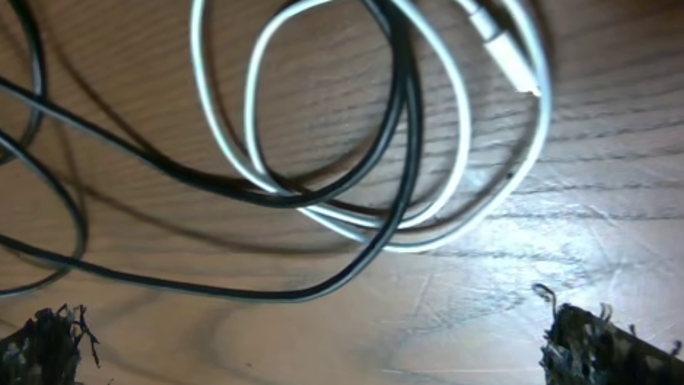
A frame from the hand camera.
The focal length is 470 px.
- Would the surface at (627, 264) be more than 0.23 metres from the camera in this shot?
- No
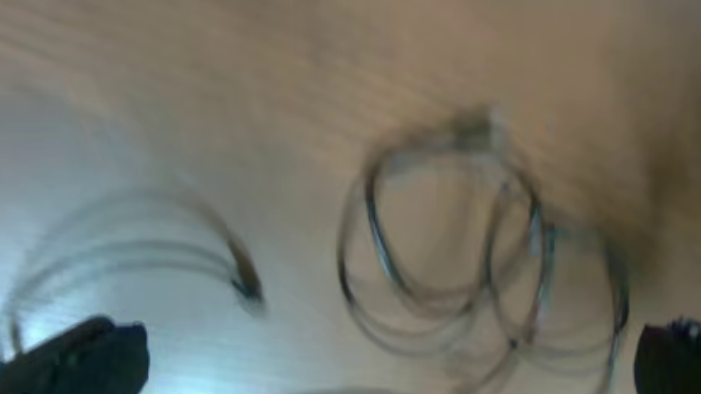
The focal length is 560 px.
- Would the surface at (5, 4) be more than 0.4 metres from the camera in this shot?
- No
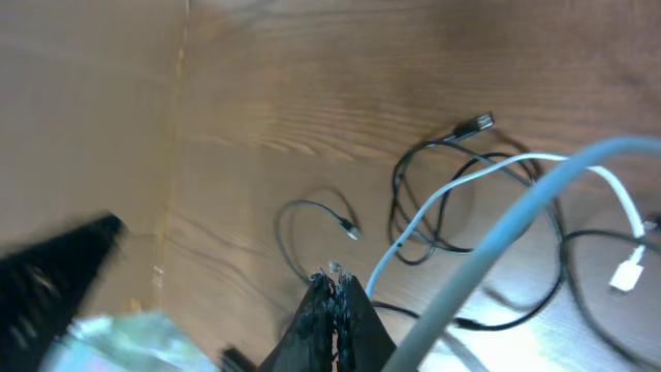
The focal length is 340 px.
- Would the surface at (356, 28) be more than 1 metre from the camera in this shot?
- No
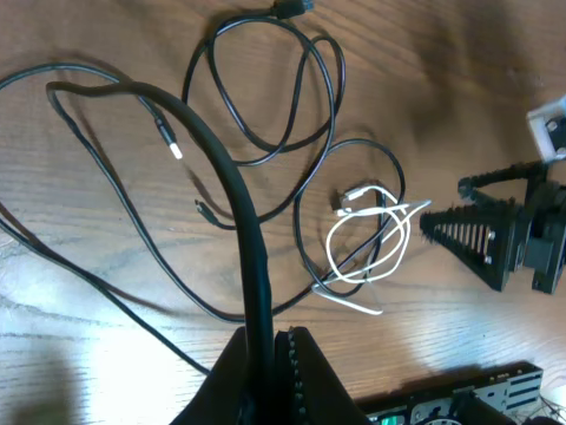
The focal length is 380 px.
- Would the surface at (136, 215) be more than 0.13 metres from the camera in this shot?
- Yes
